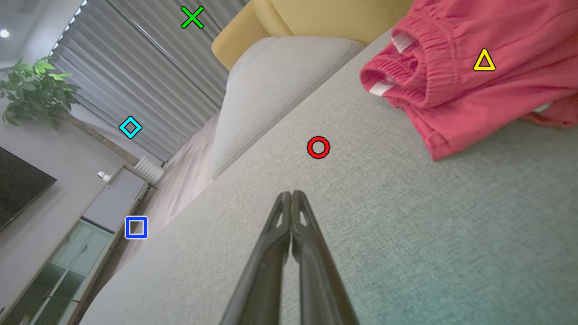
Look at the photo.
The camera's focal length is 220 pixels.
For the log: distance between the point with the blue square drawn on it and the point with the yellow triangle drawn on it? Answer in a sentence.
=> A straight line from the point with the blue square drawn on it to the point with the yellow triangle drawn on it would be 2.91 m long.
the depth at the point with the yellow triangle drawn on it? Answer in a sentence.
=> The distance between the lens and the point with the yellow triangle drawn on it is 0.12 m.
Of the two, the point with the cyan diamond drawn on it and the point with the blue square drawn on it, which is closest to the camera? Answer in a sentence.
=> Checking the point with the cyan diamond drawn on it against the point with the blue square drawn on it, the one with less depth is the point with the blue square drawn on it.
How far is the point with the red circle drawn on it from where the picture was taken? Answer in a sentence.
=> Relative to the camera, the point with the red circle drawn on it sits at a depth of 0.25 m.
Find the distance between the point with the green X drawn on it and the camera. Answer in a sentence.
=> The point with the green X drawn on it has a depth from the camera of 2.86 m.
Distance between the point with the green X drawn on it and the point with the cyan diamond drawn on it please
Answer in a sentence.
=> The distance of the point with the green X drawn on it from the point with the cyan diamond drawn on it is about 1.88 m.
